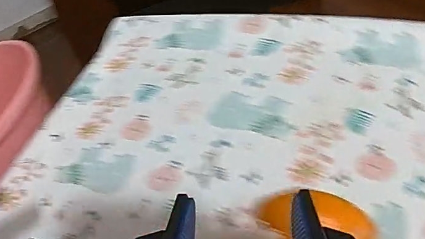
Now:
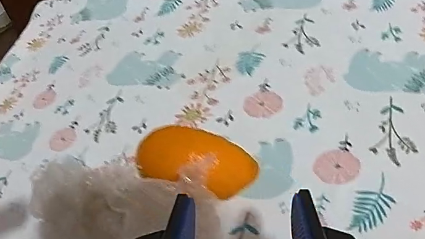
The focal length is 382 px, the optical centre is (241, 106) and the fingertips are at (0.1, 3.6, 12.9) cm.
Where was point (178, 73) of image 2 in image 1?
[286, 123]
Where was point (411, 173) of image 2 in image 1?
out of view
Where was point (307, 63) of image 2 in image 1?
[412, 128]
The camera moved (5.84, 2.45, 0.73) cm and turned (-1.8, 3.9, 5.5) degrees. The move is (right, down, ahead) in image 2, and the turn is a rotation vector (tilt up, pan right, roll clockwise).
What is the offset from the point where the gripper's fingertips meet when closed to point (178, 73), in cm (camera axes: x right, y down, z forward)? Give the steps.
Match in image 1: (286, 123)
Lens distortion: small
With the camera's turn undone = (286, 123) rotated by (1.8, -3.9, -5.5) degrees = (261, 108)
Disparity in x = 261 - 178 = 83 px
Pixels from centre = 261 - 241 = 20 px
Depth = (focal length * move right - pixels from centre * move ahead) / disparity = (382 * 5.84 - 20 * 0.73) / 83 = (2230.88 - 14.6) / 83 = 2216.28 / 83 = 26.7 cm
Right of the camera = (x - centre x) * depth / focal length = (178 - 241) * 26.7 / 382 = -4.4 cm
Down from the camera = (y - centre y) * depth / focal length = (73 - 106) * 26.7 / 382 = -2.3 cm
From the fingertips = (right, down, depth) - fingertips = (-4.4, -2.3, 26.7) - (0.1, 3.6, 12.9) = (-4.5, -5.9, 13.8) cm
Would closing now pinch that exact spot? no
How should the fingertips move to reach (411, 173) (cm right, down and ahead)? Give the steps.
Match in image 1: out of view, so can't triangulate
Depth ≈ 17.3 cm
Right of the camera ≈ 8.3 cm
Down from the camera ≈ 3.3 cm
From the fingertips = (right, down, depth) - fingertips = (8.3, 3.3, 17.3) - (0.1, 3.6, 12.9) = (8.2, -0.3, 4.4) cm
Would closing now pinch that exact spot? no
